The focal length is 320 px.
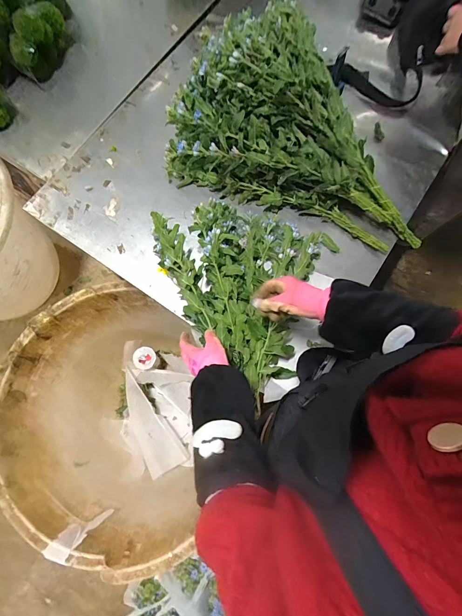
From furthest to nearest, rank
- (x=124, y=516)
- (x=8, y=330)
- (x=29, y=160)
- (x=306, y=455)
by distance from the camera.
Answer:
(x=8, y=330), (x=124, y=516), (x=29, y=160), (x=306, y=455)

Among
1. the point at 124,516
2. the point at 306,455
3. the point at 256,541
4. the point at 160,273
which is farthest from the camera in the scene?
the point at 124,516

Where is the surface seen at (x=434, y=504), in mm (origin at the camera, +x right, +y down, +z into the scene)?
(118, 114, 183)

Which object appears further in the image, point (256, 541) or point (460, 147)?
point (460, 147)

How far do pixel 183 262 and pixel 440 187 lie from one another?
917mm

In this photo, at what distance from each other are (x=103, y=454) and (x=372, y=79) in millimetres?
1502

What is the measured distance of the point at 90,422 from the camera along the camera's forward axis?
1.197 m

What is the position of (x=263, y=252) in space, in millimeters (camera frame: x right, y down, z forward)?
(74, -126, 711)

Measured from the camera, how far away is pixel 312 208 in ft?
2.451

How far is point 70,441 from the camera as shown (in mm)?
1096

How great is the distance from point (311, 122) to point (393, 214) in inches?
10.61

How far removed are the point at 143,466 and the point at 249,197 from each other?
1090mm

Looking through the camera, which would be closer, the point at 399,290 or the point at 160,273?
the point at 160,273

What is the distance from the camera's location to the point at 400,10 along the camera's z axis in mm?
853

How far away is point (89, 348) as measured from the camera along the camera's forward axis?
1144mm

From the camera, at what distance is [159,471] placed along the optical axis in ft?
3.864

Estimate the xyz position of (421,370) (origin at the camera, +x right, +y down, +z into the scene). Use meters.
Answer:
(0.158, 0.052, 0.262)

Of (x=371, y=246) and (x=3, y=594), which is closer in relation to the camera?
(x=371, y=246)

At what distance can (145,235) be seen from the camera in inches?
29.46

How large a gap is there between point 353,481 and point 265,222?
0.585 meters

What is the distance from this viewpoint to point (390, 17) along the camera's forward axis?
2.844 feet

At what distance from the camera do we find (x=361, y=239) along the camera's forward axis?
2.454 ft

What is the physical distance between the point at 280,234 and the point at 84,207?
47.9 centimetres
